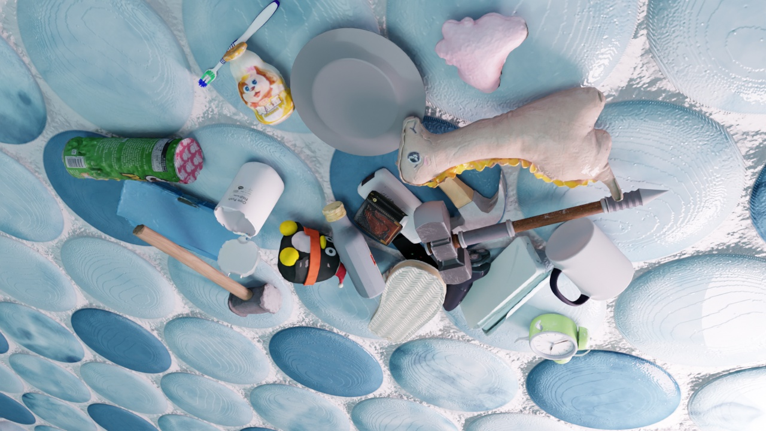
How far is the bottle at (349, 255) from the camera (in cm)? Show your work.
Opposite edges: (331, 202), (375, 297)
Real span across the view ≈ 16.9 cm
Span in pixels = √((375 - 331)² + (297 - 202)²) = 105 px
Focal length ≈ 550 px
Depth = focal length × real span / span in pixels = 550 × 16.9 / 105 = 88.5 cm
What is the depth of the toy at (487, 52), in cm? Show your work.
Opposite edges: (518, 16), (477, 89)
Real span across the view ≈ 9.6 cm
Span in pixels = √((518 - 477)² + (89 - 16)²) = 84 px
Depth = focal length × real span / span in pixels = 550 × 9.6 / 84 = 62.9 cm
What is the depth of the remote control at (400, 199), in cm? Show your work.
Opposite edges: (358, 185), (420, 241)
Real span across the view ≈ 12.9 cm
Span in pixels = √((420 - 358)² + (241 - 185)²) = 84 px
Depth = focal length × real span / span in pixels = 550 × 12.9 / 84 = 84.5 cm
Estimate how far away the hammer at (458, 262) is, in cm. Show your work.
Opposite edges: (419, 209), (665, 191)
Real span across the view ≈ 33.7 cm
Span in pixels = √((665 - 419)² + (209 - 191)²) = 247 px
Depth = focal length × real span / span in pixels = 550 × 33.7 / 247 = 75.0 cm
